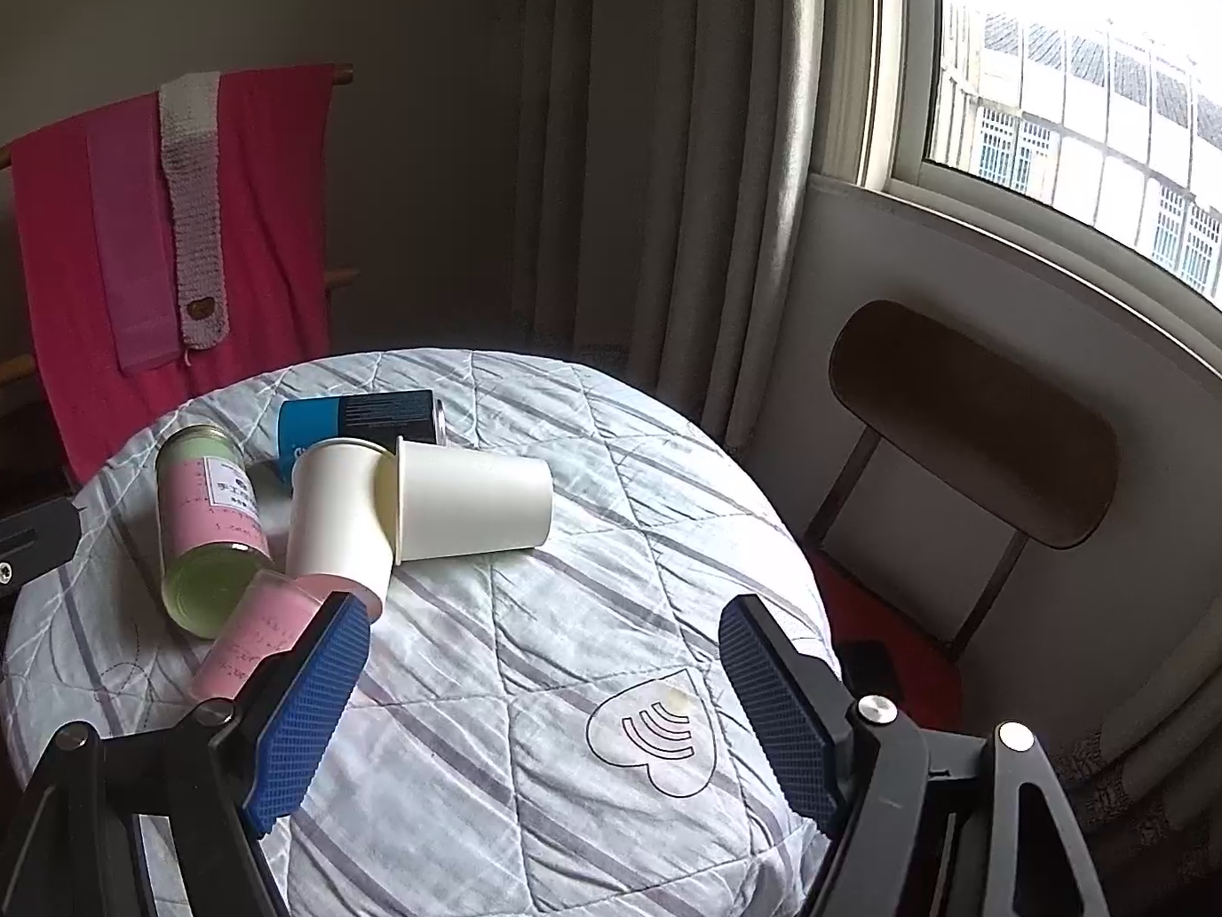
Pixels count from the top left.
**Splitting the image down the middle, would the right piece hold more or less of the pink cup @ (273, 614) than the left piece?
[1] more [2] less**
[2]

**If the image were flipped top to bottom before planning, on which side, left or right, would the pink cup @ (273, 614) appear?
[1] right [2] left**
[2]

